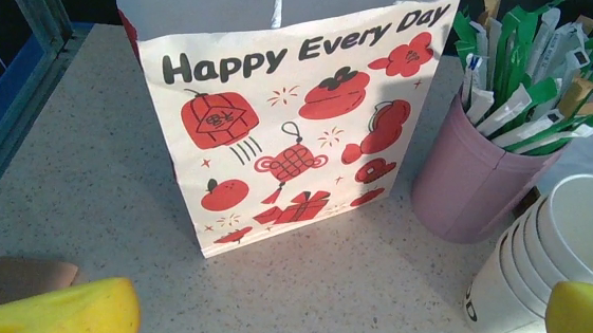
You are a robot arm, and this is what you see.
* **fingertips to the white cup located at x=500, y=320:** 29.3 centimetres
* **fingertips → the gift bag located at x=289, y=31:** 16.2 centimetres
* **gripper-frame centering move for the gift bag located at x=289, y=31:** left: 2.9 centimetres, up: 3.0 centimetres
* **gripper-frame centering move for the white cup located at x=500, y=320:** right: 13.0 centimetres, down: 20.1 centimetres
